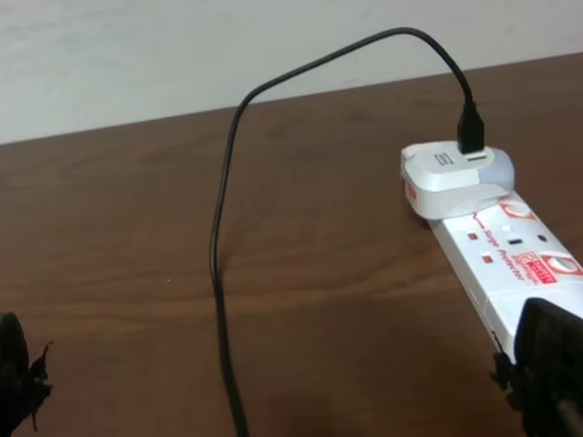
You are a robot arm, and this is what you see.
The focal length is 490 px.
the depth at the plug located at (458, 183)?
[1] 32 cm [2] 18 cm
1
How long is the plug located at (458, 183) physically?
[1] 4 cm [2] 14 cm [3] 26 cm [4] 7 cm
4
What does the plug located at (458, 183) measure across?
[1] 3 cm [2] 9 cm [3] 5 cm [4] 2 cm
3
